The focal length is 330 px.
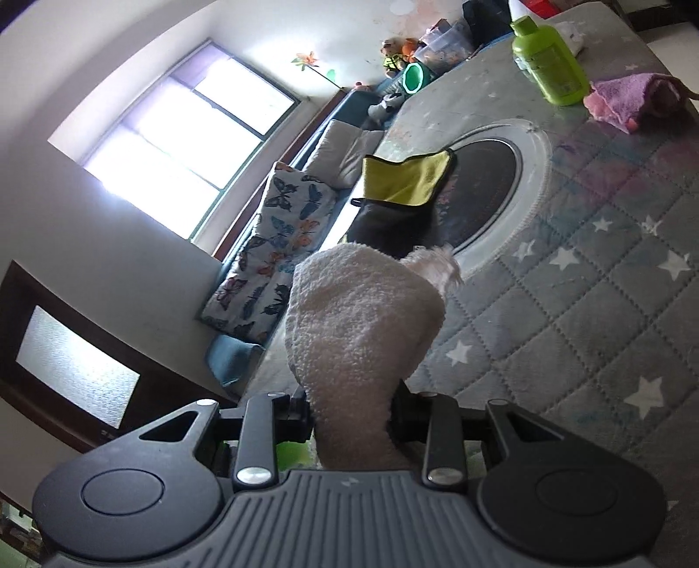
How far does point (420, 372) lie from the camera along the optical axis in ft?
0.910

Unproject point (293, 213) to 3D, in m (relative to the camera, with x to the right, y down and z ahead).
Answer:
(-0.346, -0.555, 1.941)

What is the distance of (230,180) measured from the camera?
8.718 feet

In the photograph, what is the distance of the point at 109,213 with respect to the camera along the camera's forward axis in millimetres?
1548

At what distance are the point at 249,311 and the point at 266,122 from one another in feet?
7.169

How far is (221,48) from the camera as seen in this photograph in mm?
2491

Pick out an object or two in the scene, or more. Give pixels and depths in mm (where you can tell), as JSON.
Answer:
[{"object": "green bottle", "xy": [548, 61], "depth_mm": 239}, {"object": "sofa", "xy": [280, 236], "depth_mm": 1898}, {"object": "grey quilted star-pattern table cover", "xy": [590, 306], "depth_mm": 177}, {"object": "purple cloth", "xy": [625, 98]}, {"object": "round dark plate", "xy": [485, 192], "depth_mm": 343}]

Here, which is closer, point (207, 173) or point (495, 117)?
point (495, 117)

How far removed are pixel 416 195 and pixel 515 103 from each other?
224 millimetres

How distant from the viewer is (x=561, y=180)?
24.7cm

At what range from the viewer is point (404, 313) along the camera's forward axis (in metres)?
0.119

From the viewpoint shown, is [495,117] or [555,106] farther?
[495,117]

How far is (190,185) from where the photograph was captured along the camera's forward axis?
249.7cm

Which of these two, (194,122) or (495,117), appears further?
(194,122)

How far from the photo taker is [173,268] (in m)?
1.801

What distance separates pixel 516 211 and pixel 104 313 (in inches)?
81.64

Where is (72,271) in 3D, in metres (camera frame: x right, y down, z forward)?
(-1.666, -0.188, 1.415)

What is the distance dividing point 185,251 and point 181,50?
2.378m
